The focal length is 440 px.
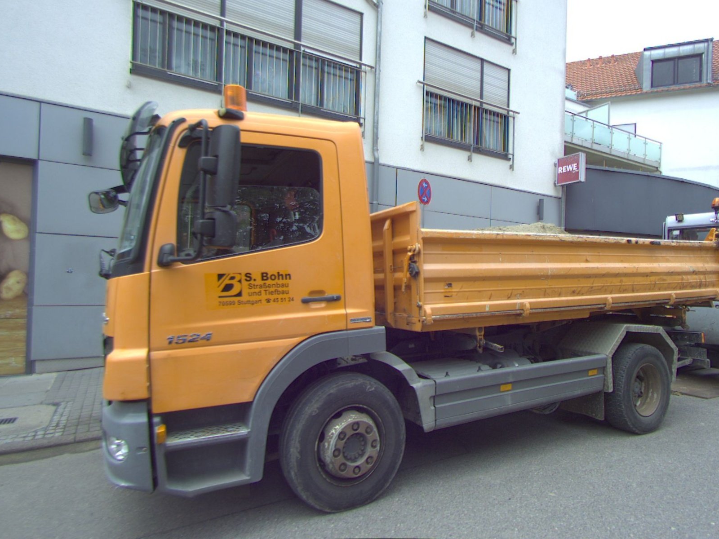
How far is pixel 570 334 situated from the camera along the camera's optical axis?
4487 mm

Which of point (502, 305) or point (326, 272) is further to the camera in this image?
point (502, 305)

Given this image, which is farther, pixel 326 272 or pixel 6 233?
pixel 6 233

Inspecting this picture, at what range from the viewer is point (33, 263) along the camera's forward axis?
6.37 metres

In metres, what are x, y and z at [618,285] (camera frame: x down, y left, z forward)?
(0.15, -2.48, 4.08)

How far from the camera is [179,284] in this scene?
2531 millimetres

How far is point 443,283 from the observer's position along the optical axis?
3218 mm

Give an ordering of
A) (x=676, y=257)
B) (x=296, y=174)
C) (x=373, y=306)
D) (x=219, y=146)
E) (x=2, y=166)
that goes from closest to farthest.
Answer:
(x=219, y=146), (x=373, y=306), (x=296, y=174), (x=676, y=257), (x=2, y=166)

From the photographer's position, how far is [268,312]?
271cm

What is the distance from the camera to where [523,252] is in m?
3.54

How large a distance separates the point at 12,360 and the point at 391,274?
589cm

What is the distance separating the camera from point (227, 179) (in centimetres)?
245

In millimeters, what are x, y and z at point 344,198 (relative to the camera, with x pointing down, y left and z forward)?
(-454, 98, 2970)

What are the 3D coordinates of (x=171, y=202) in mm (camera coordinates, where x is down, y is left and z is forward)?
(-356, 1046, 2547)

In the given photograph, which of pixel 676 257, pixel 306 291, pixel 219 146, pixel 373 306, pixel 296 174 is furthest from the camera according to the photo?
pixel 676 257

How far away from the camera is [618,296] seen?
406 cm

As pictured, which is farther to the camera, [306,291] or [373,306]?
[373,306]

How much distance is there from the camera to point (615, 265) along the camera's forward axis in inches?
159

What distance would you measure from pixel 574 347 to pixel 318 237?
2.92 meters

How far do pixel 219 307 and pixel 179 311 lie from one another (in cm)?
21

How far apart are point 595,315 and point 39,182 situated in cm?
753

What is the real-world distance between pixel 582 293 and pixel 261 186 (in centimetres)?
334

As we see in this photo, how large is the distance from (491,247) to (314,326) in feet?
5.05
